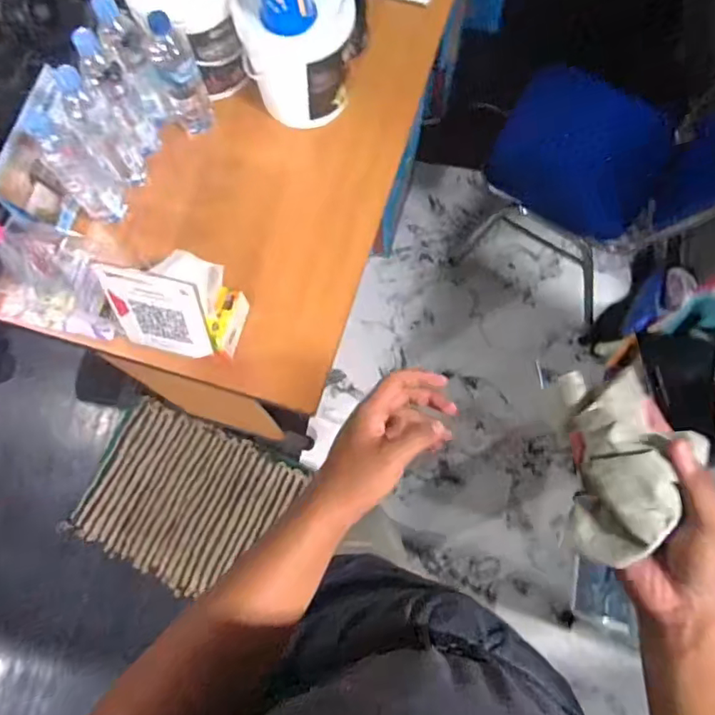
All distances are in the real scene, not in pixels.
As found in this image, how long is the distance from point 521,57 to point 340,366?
1644 mm

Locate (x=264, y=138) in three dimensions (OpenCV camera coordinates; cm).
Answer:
(-18.4, -43.3, 109.9)

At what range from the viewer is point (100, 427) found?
1.824 meters

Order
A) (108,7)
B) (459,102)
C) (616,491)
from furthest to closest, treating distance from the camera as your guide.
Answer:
(459,102) → (108,7) → (616,491)

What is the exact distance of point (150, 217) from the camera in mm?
1037

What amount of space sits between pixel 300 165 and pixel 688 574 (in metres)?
0.922

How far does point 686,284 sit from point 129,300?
62.00 inches

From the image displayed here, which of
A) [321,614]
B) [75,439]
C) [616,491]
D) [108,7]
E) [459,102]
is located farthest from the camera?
[459,102]

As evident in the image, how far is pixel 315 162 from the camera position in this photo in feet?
3.503

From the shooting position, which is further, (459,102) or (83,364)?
(459,102)

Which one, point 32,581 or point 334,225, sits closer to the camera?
point 334,225

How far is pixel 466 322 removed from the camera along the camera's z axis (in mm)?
1852

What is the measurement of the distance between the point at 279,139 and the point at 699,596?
1002 mm

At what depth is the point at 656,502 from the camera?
1.309 ft

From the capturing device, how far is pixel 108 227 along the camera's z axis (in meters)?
1.013

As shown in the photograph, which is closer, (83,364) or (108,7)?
(108,7)

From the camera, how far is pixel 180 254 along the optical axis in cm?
87.8

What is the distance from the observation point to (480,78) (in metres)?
2.357

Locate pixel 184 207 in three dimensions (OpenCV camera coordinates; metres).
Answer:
(-0.330, -0.286, 1.058)

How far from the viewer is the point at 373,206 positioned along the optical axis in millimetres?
1017

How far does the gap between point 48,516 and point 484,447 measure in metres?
1.374

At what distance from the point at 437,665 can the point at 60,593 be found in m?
1.635

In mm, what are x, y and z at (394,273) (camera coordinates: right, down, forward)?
(124, -283, 1872)
